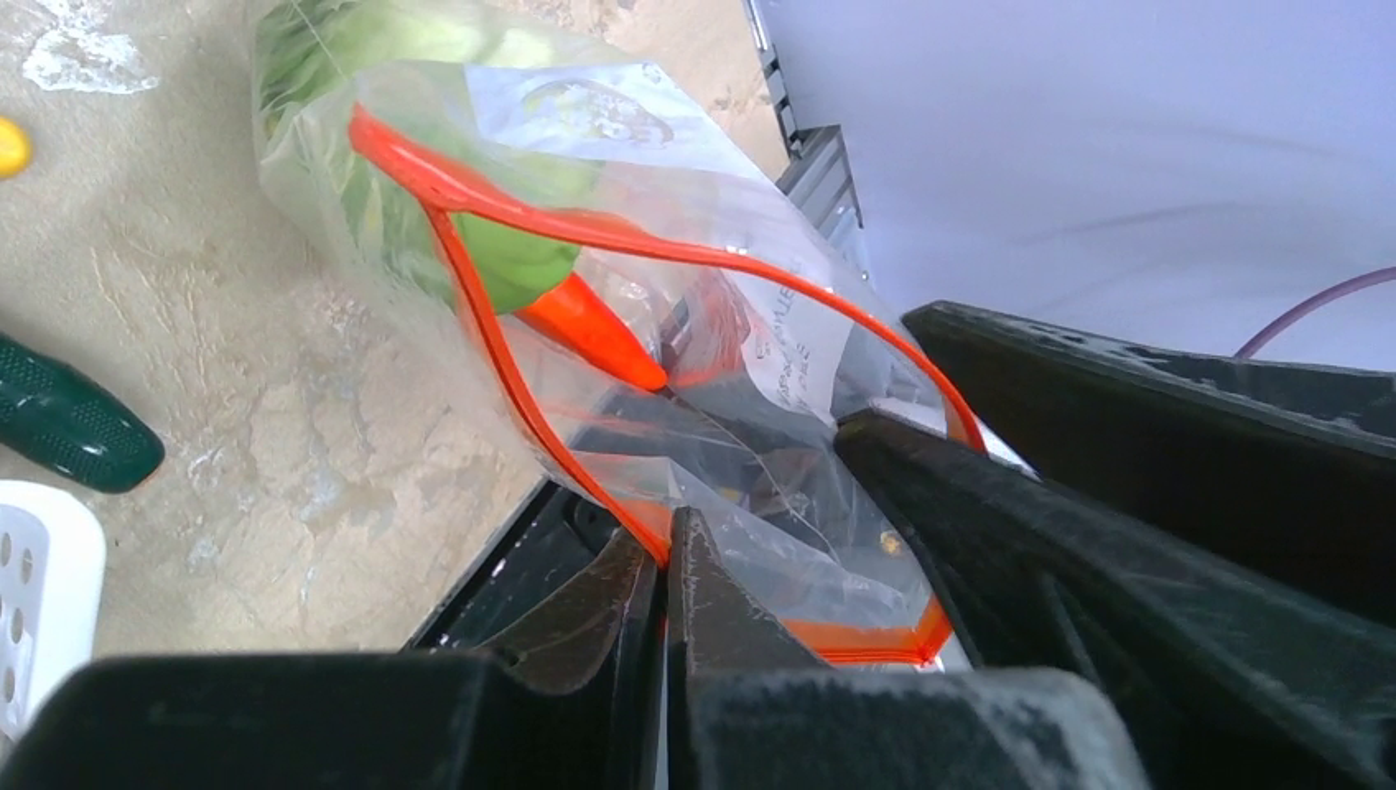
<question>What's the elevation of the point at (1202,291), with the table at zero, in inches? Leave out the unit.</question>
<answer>10.8</answer>
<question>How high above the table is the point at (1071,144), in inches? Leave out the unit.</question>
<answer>7.2</answer>
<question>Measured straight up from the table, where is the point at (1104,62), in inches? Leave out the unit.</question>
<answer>8.0</answer>
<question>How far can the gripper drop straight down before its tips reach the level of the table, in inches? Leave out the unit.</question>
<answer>8.2</answer>
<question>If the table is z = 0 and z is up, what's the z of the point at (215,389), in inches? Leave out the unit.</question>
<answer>0.0</answer>
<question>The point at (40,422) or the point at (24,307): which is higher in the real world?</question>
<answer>point at (40,422)</answer>
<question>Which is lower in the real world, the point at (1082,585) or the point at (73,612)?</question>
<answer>point at (73,612)</answer>
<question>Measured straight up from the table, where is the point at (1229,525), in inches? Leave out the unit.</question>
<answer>11.8</answer>
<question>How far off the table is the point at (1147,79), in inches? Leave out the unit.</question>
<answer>9.0</answer>
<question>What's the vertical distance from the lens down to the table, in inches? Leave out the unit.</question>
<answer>11.7</answer>
